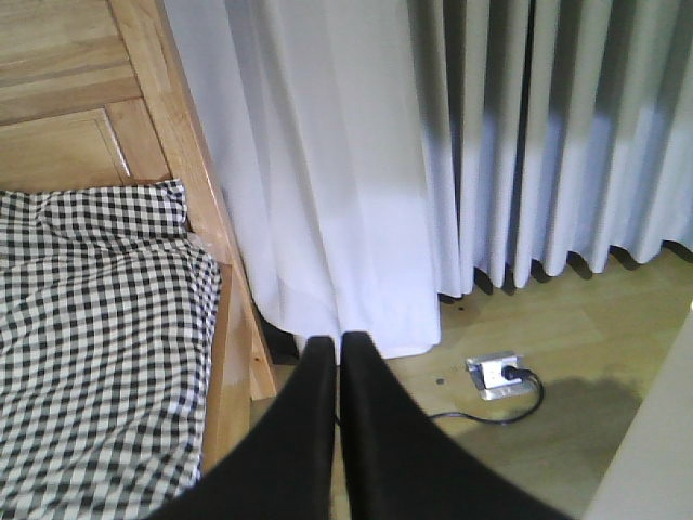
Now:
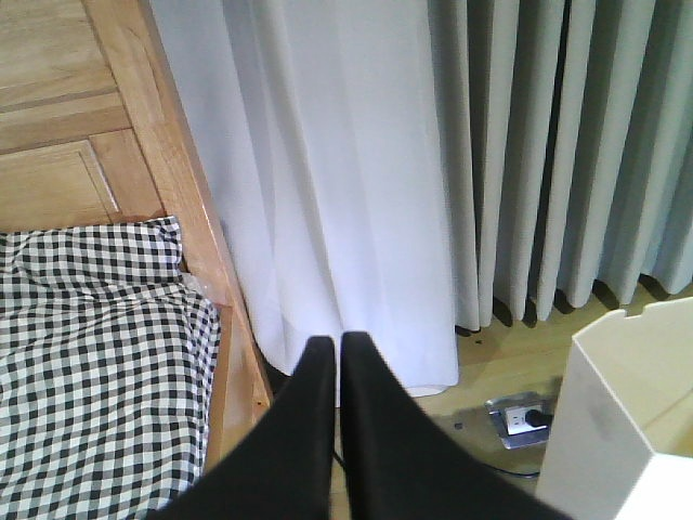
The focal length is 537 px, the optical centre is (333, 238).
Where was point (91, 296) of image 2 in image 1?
[106, 248]
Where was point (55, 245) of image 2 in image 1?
[74, 203]
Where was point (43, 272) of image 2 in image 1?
[63, 226]
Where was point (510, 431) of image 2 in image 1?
[487, 385]
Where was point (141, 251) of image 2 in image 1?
[150, 210]
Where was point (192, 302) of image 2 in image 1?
[196, 256]
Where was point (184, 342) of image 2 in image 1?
[190, 284]
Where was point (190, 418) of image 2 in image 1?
[195, 344]
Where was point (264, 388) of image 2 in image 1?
[261, 344]
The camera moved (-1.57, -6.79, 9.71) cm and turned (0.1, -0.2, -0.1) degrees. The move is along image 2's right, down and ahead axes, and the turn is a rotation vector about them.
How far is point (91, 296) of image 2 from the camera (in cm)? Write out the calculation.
Match in image 1: (106, 248)
Lens distortion: small
With the camera's turn undone = (106, 248) rotated by (-0.1, 0.2, 0.1) degrees = (108, 249)
Disparity in y = 249 - 296 = -47 px
Pixels from centre = 249 - 238 = 11 px
Depth = (focal length * move down - pixels from centre * move ahead) / disparity = (537 * (-6.79) - 11 * 9.71) / (-47) = (-3646.23 - 106.81) / (-47) = -3753.04 / (-47) = 79.9 cm
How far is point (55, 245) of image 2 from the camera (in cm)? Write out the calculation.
Match in image 1: (74, 203)
Lens distortion: small
With the camera's turn undone = (74, 203) rotated by (-0.1, 0.2, 0.1) degrees = (76, 204)
Disparity in y = 204 - 245 = -41 px
Pixels from centre = 204 - 238 = -34 px
Depth = (focal length * move down - pixels from centre * move ahead) / disparity = (537 * (-6.79) - (-34) * 9.71) / (-41) = (-3646.23 - (-330.14)) / (-41) = -3316.09 / (-41) = 80.9 cm
